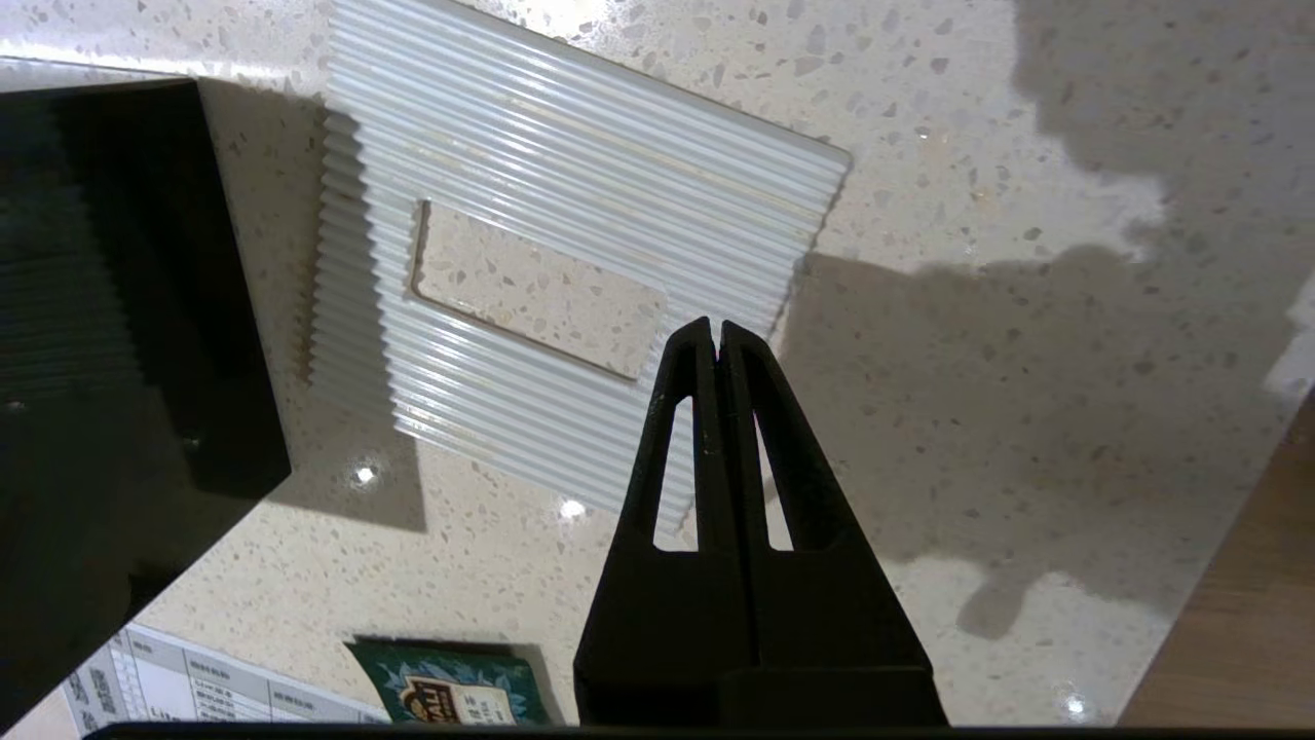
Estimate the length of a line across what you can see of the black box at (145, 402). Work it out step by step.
True size ≈ 13.9 cm
Edges: (145, 81), (145, 606)
Size in the image = 606 − 81 = 525 px
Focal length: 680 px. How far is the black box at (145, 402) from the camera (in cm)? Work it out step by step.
Depth = focal length × true size / size in the image = 680 × 13.9 / 525 = 18.0 cm
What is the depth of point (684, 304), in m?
0.179
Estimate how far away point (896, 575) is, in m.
0.205
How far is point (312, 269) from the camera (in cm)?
19.8
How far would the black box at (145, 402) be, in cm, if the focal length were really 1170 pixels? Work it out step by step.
Depth = focal length × true size / size in the image = 1170 × 13.9 / 525 = 31.0 cm
